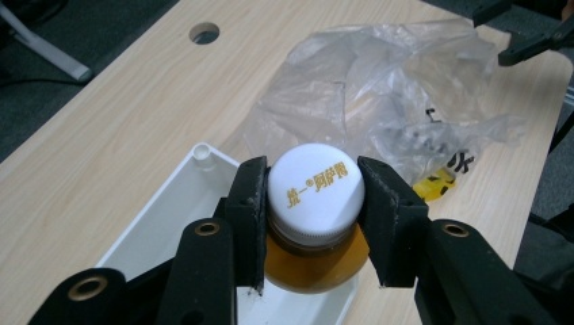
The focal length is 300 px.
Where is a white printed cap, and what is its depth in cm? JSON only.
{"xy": [316, 186], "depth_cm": 9.2}
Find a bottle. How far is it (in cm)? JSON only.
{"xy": [317, 247], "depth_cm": 9.3}
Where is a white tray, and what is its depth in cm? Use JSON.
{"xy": [182, 203], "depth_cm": 32.0}
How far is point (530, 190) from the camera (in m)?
0.36
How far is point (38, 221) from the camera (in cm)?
35.4
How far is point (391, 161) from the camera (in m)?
0.30
